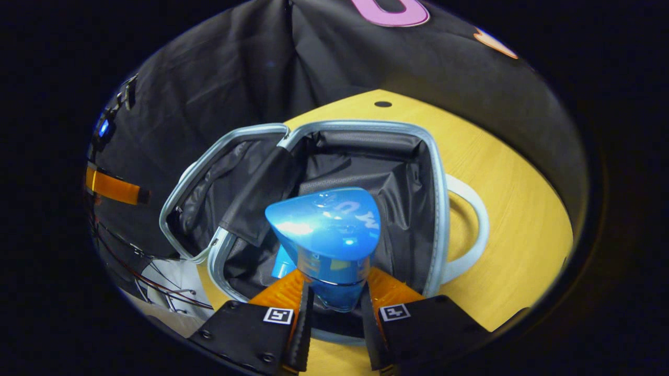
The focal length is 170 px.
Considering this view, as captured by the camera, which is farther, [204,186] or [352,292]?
[204,186]

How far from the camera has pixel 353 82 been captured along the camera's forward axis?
1.835ft

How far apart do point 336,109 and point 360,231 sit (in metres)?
0.518

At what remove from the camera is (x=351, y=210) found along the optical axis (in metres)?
0.066

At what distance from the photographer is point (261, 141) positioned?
1.119 feet

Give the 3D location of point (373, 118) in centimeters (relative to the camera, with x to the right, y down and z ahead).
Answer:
(10.4, -22.4, 39.4)

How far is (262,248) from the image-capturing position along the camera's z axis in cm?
20.1

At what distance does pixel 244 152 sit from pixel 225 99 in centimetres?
67.9

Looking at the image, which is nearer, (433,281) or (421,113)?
(433,281)

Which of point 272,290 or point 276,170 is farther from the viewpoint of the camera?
point 276,170

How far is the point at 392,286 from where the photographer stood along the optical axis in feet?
0.305

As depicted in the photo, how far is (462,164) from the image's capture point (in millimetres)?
245

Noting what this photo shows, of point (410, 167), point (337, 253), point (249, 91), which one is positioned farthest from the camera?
point (249, 91)

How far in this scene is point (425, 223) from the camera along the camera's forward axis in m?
0.162

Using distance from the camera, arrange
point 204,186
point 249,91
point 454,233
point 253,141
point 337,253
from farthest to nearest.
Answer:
point 249,91, point 253,141, point 204,186, point 454,233, point 337,253

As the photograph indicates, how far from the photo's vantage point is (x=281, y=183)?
236 mm

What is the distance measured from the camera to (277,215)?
0.068m

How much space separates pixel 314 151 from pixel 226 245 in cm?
23.5

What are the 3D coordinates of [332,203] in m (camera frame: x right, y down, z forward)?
(-0.001, 0.005, 0.069)

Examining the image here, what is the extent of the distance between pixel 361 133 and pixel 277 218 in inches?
9.37

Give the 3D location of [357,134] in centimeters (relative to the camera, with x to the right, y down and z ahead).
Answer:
(3.9, -11.1, 26.1)

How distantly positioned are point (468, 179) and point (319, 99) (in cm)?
90.8

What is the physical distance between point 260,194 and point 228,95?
86.3 cm
